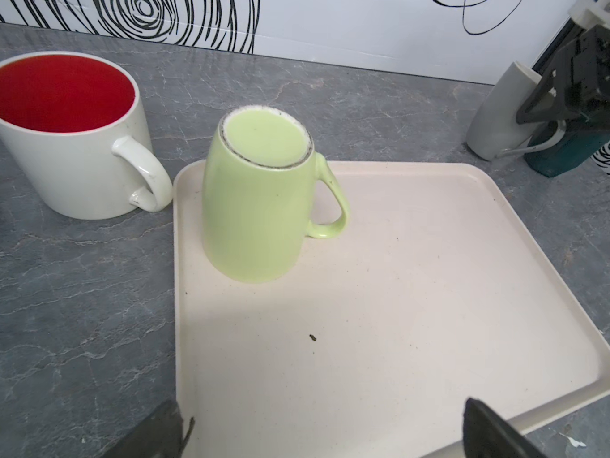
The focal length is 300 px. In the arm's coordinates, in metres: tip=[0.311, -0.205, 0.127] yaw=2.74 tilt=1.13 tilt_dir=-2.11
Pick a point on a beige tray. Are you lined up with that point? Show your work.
Beige tray: at (408, 321)
Where the gripper would land, going straight down: (271, 444)
Error right in the image ≈ 0.111 m
Error up in the image ≈ 0.087 m
Image right, in the arm's axes = (cos(yaw), sin(yaw)) = (cos(2.74), sin(2.74)) = (-0.920, 0.391)
Image up, in the arm's axes = (-sin(yaw), cos(yaw)) = (-0.391, -0.920)
Move = error right * image right + error up * image up = 0.111 * (-0.920, 0.391) + 0.087 * (-0.391, -0.920) = (-0.136, -0.037) m
Goal = tip + move = (0.311, -0.205) + (-0.136, -0.037) = (0.175, -0.242) m
Distance to move = sqrt((-0.136)^2 + (-0.037)^2) = 0.141 m
Lined up (within 0.02 m)? 0.141 >= 0.02, so no
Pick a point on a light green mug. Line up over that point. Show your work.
Light green mug: at (255, 209)
Where the gripper would land, going straight down: (271, 444)
Error right in the image ≈ -0.032 m
Error up in the image ≈ 0.109 m
Image right, in the arm's axes = (cos(yaw), sin(yaw)) = (cos(2.74), sin(2.74)) = (-0.920, 0.391)
Image up, in the arm's axes = (-sin(yaw), cos(yaw)) = (-0.391, -0.920)
Move = error right * image right + error up * image up = -0.032 * (-0.920, 0.391) + 0.109 * (-0.391, -0.920) = (-0.013, -0.113) m
Goal = tip + move = (0.311, -0.205) + (-0.013, -0.113) = (0.298, -0.318) m
Distance to move = sqrt((-0.013)^2 + (-0.113)^2) = 0.114 m
Already lined up (within 0.02 m)? 0.114 >= 0.02, so no
